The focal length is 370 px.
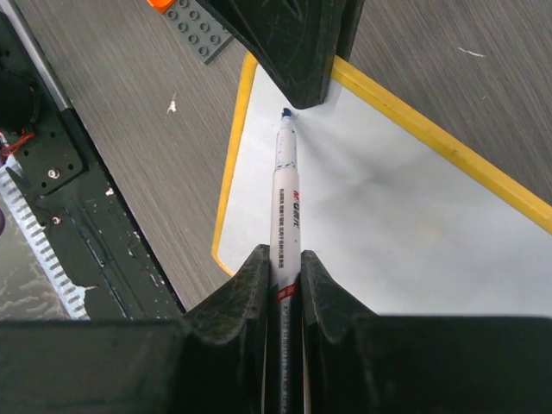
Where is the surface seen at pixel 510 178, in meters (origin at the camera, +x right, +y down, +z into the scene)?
(0.080, -0.010, 0.123)

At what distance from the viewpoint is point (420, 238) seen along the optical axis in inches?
6.57

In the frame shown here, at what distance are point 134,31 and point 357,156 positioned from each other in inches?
13.41

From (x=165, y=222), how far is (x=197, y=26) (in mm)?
203

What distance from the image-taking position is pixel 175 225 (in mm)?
405

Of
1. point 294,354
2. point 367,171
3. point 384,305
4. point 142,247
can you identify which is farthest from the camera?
point 142,247

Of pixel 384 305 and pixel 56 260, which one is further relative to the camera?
pixel 56 260

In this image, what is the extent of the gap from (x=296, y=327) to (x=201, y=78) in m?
0.333

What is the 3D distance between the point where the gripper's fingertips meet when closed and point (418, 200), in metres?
0.059

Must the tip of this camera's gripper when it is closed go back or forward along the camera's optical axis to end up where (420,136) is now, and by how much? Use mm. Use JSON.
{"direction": "back", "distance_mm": 21}

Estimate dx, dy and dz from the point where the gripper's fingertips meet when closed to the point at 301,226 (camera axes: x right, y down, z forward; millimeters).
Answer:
(11, -9, 70)

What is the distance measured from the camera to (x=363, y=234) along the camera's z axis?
19.0 cm

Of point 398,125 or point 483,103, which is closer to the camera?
point 398,125

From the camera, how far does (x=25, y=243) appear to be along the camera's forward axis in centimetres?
44.2

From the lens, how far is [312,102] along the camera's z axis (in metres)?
0.137

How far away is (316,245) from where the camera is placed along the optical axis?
8.89 inches

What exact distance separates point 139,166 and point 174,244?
0.303 ft

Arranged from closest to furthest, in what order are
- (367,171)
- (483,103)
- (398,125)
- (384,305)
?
1. (398,125)
2. (367,171)
3. (384,305)
4. (483,103)

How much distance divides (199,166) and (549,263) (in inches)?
12.74

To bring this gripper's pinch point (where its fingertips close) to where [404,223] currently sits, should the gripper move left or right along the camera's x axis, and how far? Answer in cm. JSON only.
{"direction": "right", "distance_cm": 5.4}

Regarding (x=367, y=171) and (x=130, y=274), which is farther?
(x=130, y=274)

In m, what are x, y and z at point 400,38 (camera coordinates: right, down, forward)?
(0.116, -0.156, 0.341)

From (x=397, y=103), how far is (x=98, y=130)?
0.372 m

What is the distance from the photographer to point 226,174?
231 millimetres

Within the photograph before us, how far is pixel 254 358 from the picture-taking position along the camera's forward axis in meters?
0.076

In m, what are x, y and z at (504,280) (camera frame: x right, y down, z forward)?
(0.097, 0.031, 0.153)

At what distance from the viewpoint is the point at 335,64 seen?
0.427ft
